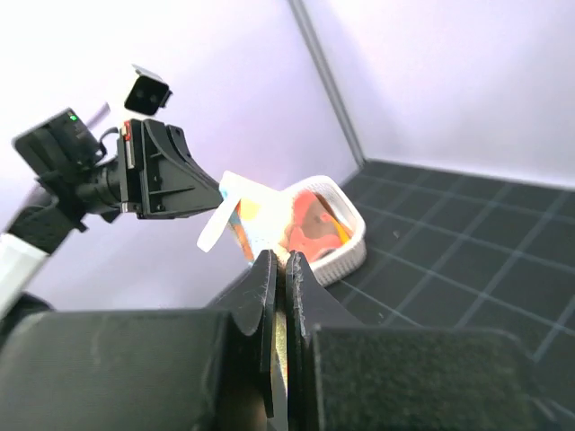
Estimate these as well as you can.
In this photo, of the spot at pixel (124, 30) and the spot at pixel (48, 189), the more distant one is the spot at pixel (124, 30).
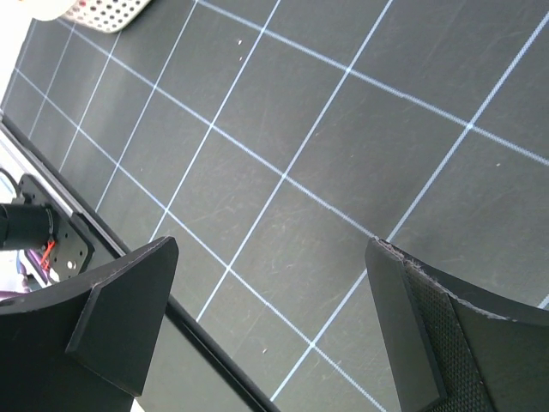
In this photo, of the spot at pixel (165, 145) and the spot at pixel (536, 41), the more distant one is the spot at pixel (165, 145).
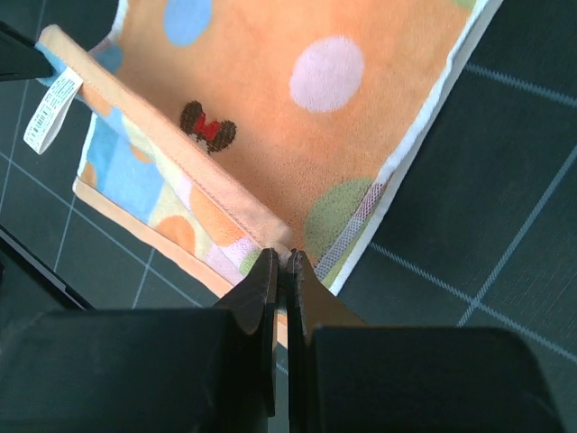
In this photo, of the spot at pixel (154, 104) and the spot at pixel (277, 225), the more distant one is the spot at pixel (154, 104).
